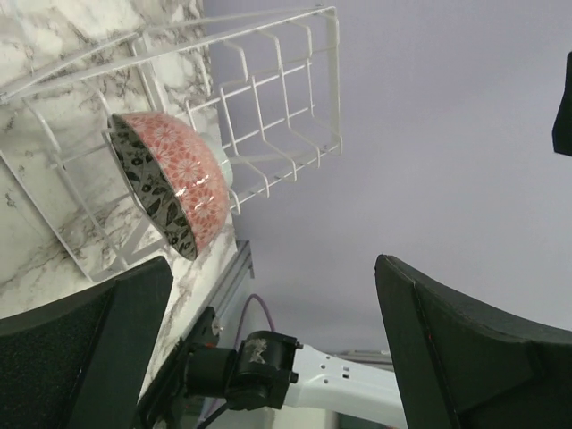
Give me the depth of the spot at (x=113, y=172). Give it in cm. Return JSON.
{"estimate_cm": 33.2}
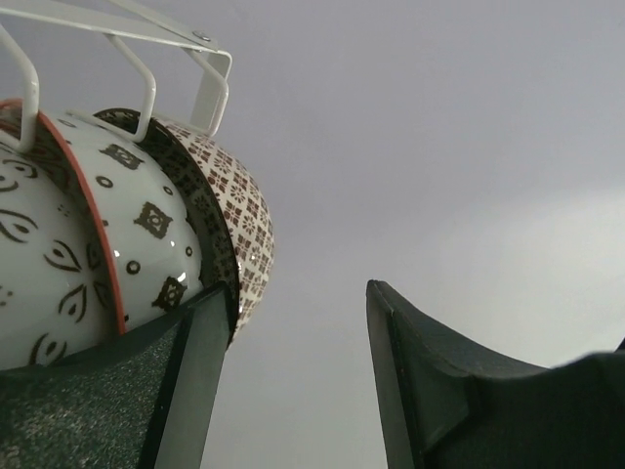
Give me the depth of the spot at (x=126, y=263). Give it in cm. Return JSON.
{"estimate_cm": 10.5}
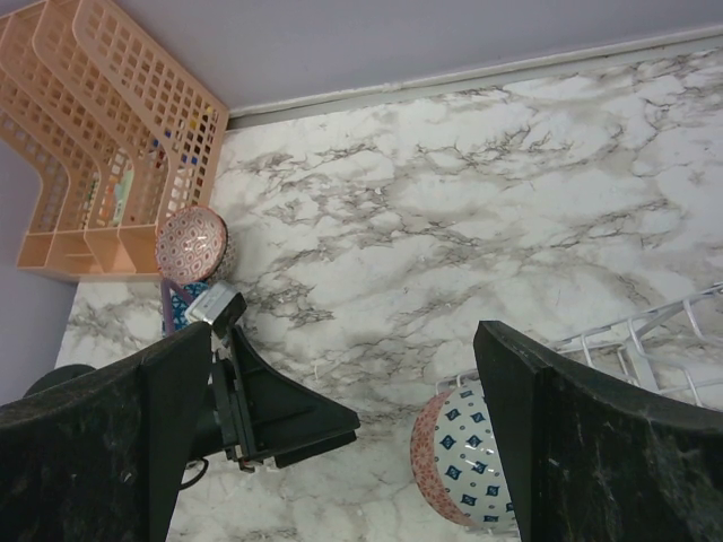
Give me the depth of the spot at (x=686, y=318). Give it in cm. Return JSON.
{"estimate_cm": 43.5}
